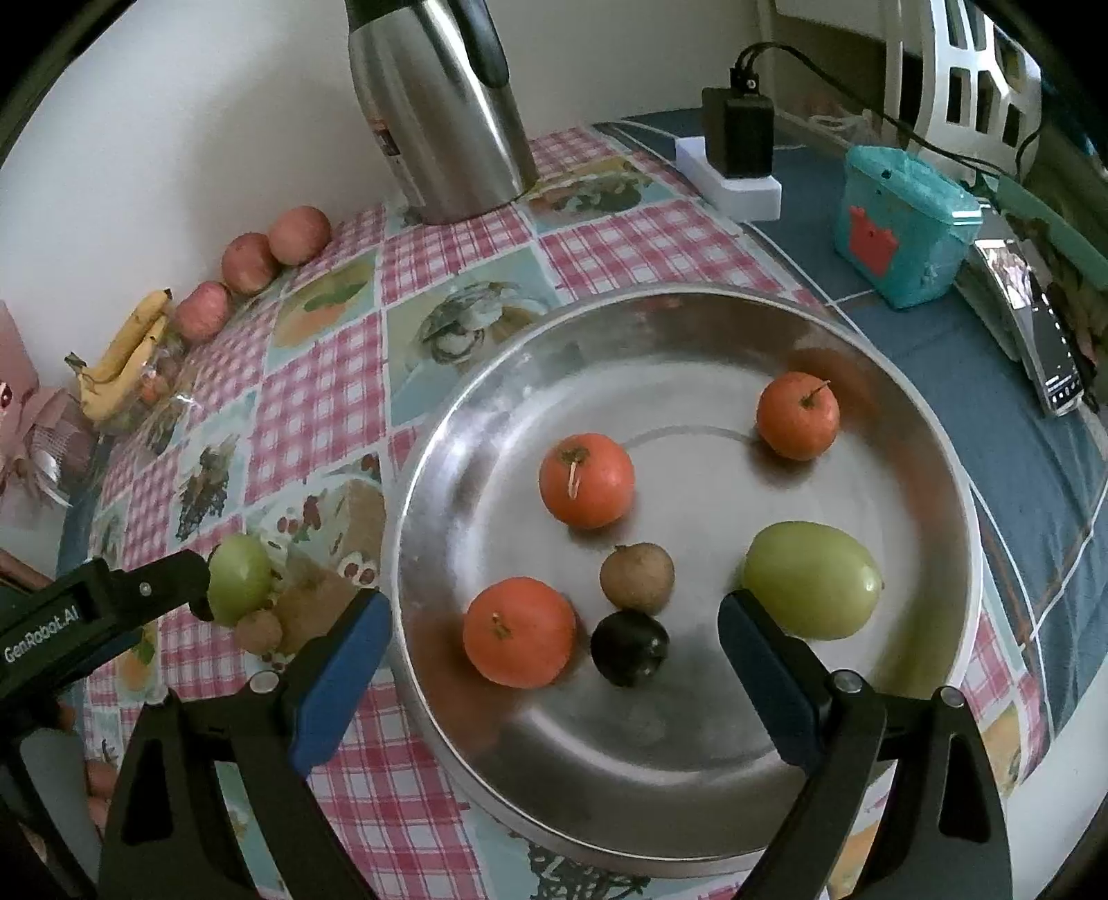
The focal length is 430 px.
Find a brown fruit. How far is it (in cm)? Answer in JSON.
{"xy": [636, 576], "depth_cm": 13.6}
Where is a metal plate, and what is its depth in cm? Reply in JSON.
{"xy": [663, 776], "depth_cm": 12.0}
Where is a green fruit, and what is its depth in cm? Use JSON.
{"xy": [809, 573], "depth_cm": 11.0}
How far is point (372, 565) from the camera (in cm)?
18.8
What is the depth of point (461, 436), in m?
0.18
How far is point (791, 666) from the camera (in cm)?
7.1
